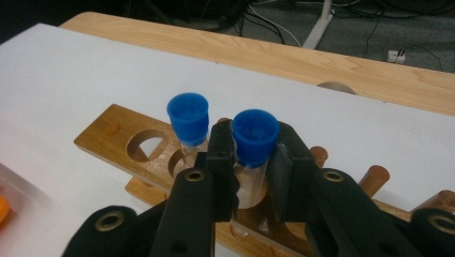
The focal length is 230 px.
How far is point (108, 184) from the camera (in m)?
0.22
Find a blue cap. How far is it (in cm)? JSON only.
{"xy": [188, 105], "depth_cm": 8.9}
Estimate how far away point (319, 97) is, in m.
0.25
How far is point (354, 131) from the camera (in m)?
0.22
